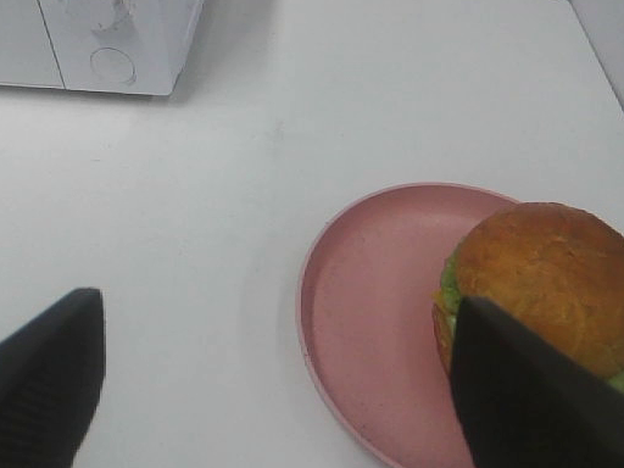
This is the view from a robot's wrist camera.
(1) Where does the round pink plate seen at (365, 296) sit laterally compared with the fingertips (centimetres)?
Solution: 5.7 cm to the right, more or less.
(2) How far past the fingertips, in the pointing direction, is the round pink plate seen at (365, 296) (centimetres)?
Solution: Something like 24.9 cm.
(3) Estimate the left/right move needed to align the gripper with the burger seen at (553, 278). Answer in centimetres.
Solution: Something like 13.8 cm to the right.
(4) How far must the end effector move forward until its tips are level with the burger seen at (553, 278) (centimetres)?
Solution: Looks like 16.6 cm.
